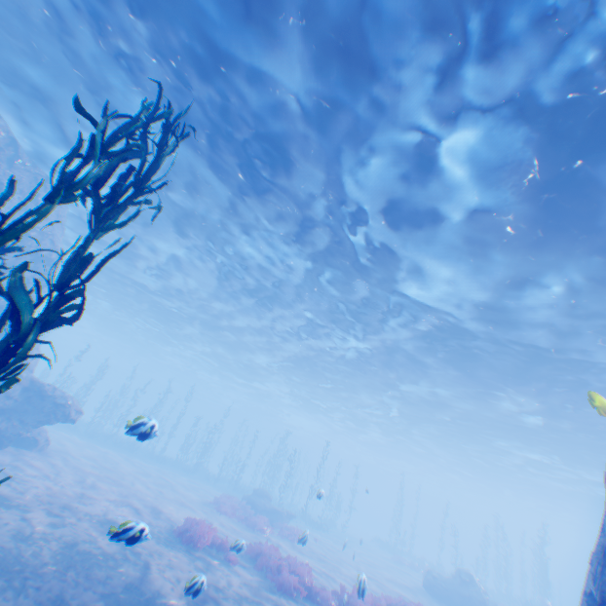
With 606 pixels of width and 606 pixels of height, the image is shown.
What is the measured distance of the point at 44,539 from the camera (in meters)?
8.02

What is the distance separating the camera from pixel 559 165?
8.48m

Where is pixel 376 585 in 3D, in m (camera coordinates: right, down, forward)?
(4.08, 15.68, 17.38)

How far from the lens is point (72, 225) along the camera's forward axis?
2207cm

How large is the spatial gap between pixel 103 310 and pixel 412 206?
4127 cm

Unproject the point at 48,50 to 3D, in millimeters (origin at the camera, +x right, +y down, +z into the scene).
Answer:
(-8930, -8856, 10891)

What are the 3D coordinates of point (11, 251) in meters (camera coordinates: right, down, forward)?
(-5.18, -0.91, 5.53)

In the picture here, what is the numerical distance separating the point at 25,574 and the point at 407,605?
1423 centimetres

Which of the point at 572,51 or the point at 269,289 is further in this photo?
the point at 269,289

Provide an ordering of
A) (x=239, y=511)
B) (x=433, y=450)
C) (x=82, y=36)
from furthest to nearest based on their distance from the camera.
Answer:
1. (x=433, y=450)
2. (x=239, y=511)
3. (x=82, y=36)

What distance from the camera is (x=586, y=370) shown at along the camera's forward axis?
15.8m

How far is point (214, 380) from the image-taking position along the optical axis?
55036 mm

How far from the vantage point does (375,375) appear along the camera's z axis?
26397 mm

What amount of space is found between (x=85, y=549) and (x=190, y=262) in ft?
50.9

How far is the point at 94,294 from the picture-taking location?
116 feet

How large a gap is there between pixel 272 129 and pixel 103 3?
18.7ft

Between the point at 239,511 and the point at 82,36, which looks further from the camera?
the point at 239,511

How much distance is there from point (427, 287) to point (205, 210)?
37.4 ft

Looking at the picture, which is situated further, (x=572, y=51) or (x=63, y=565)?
(x=63, y=565)

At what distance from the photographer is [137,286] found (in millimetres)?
28115

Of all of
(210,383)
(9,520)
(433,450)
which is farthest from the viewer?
(210,383)

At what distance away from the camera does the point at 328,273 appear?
1634 cm

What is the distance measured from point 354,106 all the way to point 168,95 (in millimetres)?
6591
